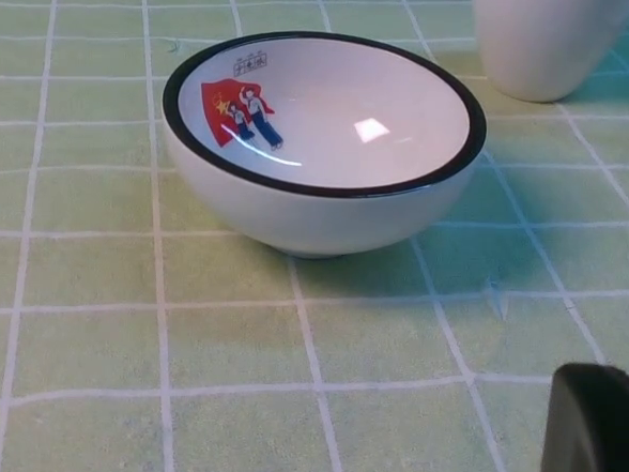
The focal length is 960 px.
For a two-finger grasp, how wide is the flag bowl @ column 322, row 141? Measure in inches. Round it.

4 in

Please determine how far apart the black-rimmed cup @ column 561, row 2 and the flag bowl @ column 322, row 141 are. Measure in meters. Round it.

0.12 m

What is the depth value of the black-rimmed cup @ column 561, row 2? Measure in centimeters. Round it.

42 cm

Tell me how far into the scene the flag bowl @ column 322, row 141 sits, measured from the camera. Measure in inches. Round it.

15 in

